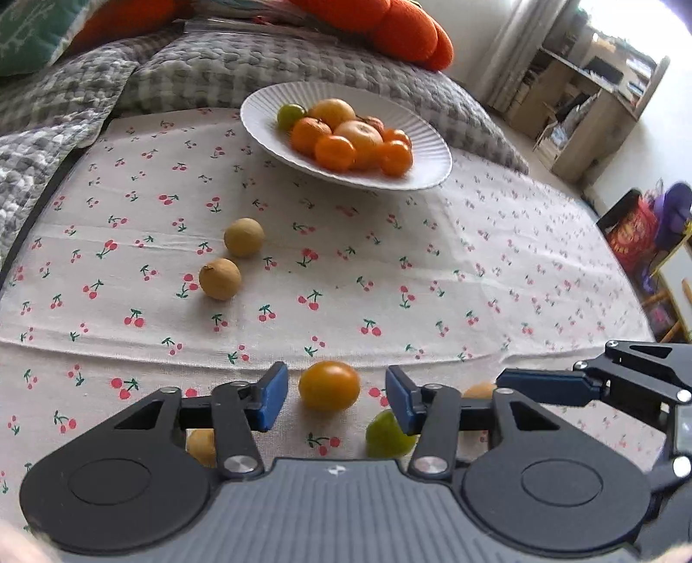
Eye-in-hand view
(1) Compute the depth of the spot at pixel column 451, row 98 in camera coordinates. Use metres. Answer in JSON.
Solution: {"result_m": 0.386}
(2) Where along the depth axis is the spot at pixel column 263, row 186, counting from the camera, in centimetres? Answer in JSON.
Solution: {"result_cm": 26.1}
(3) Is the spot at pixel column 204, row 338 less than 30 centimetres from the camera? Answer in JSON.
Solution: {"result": true}
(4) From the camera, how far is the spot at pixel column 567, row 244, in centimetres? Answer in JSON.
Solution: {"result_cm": 36.9}
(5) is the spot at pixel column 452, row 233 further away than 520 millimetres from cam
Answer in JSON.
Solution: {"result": false}
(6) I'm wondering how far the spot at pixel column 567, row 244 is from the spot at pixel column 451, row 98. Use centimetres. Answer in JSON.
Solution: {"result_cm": 26.9}
